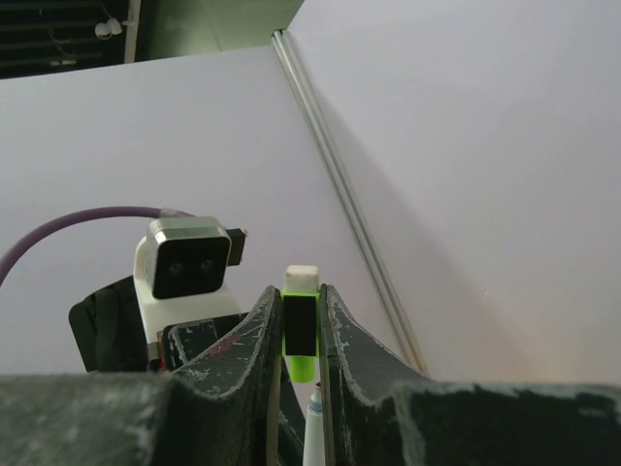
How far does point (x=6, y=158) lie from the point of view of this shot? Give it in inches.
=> 28 in
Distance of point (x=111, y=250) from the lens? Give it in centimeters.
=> 76 cm
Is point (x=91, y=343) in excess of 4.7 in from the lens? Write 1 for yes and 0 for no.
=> 1
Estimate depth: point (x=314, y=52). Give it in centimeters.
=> 95 cm
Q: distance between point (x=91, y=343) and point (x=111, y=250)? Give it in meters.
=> 0.51 m
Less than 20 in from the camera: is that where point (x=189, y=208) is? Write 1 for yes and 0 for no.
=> 0
